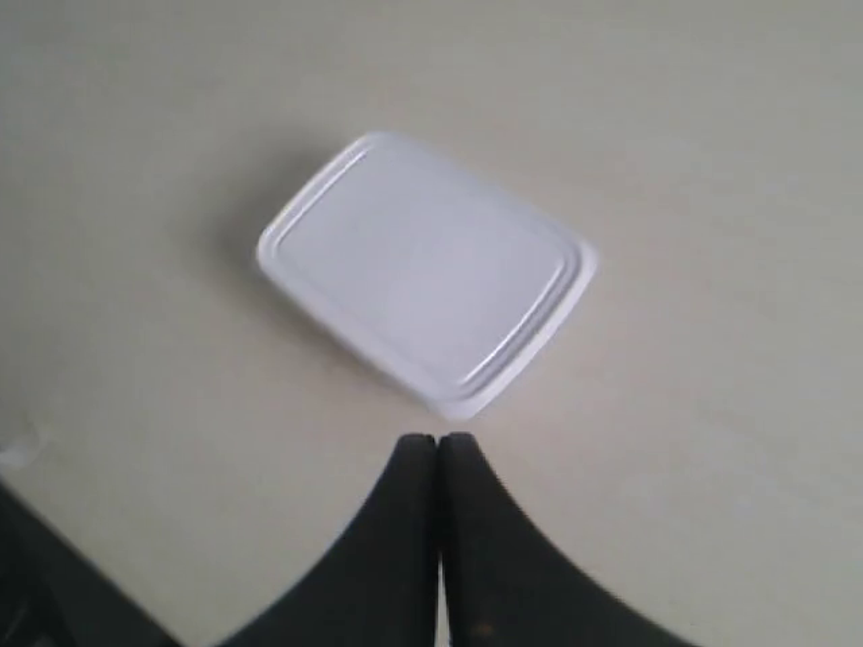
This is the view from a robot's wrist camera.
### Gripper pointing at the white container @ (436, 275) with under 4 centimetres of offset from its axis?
no

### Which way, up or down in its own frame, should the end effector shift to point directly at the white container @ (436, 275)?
down

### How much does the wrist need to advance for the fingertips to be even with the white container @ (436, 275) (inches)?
approximately 11.2 inches

